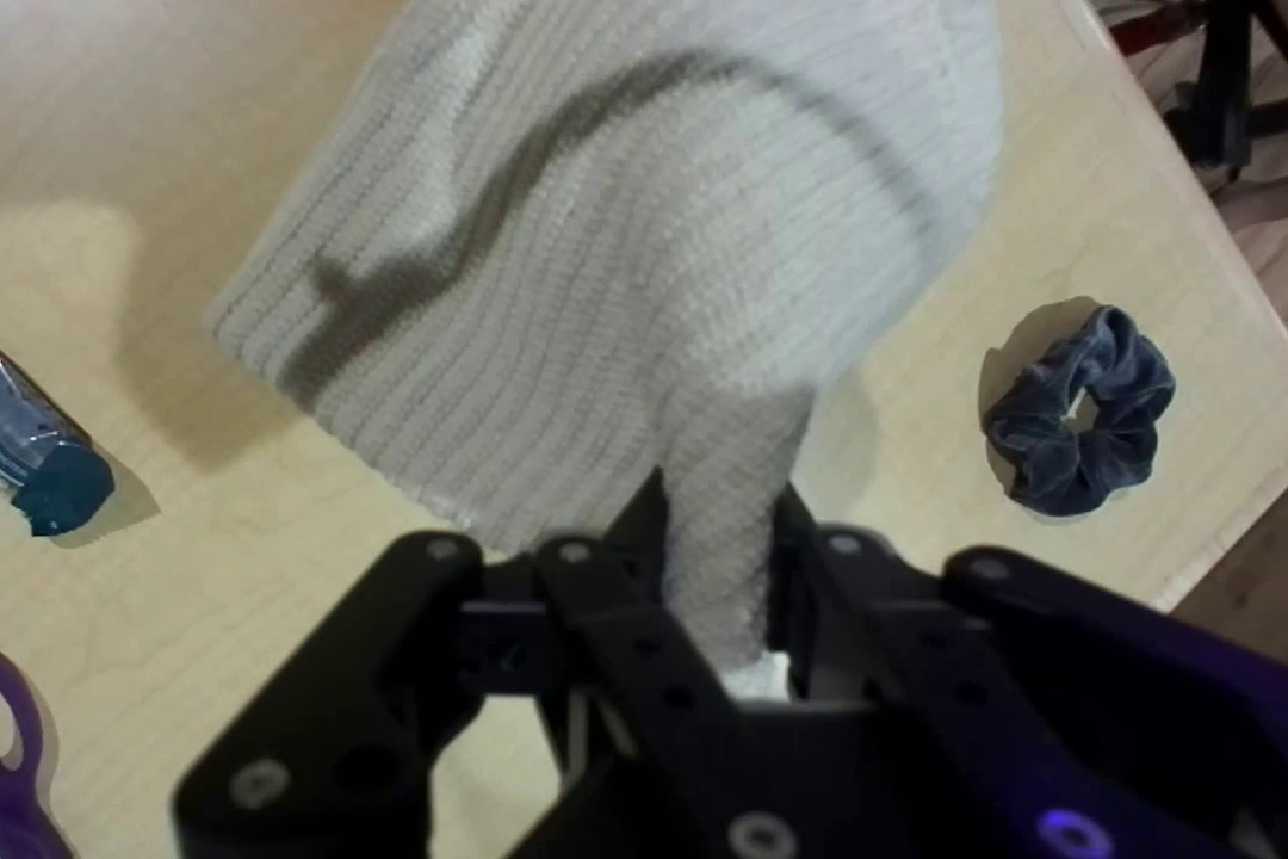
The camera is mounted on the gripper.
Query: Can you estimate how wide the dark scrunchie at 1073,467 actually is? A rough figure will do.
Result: 4 in
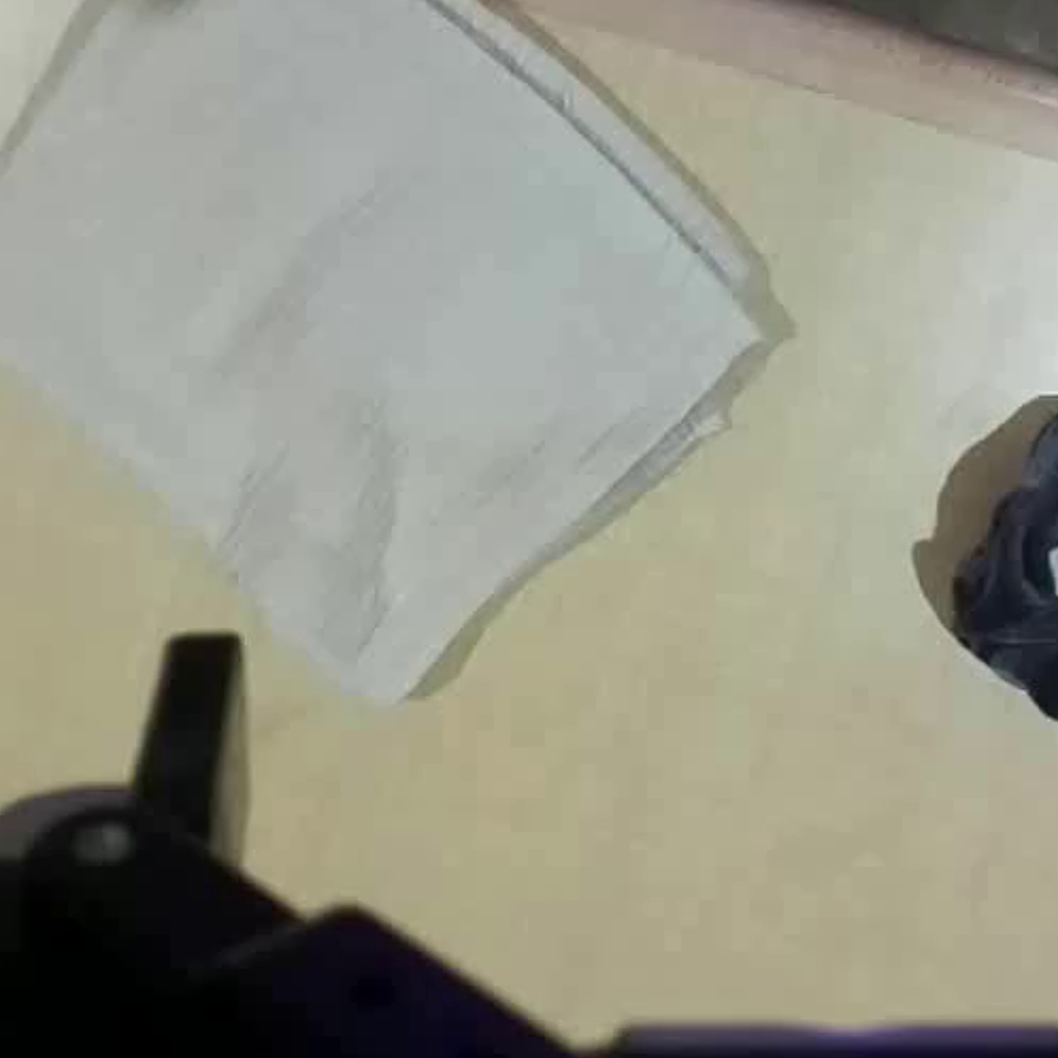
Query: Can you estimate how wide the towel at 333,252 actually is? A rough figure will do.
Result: 9 in
